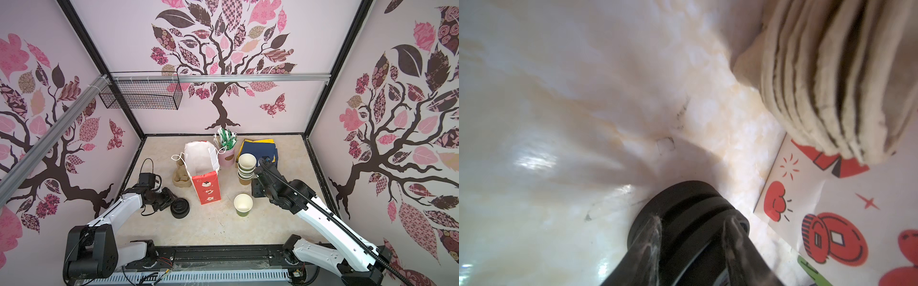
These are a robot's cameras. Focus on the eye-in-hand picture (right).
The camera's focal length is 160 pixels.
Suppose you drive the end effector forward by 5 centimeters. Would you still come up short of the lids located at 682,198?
No.
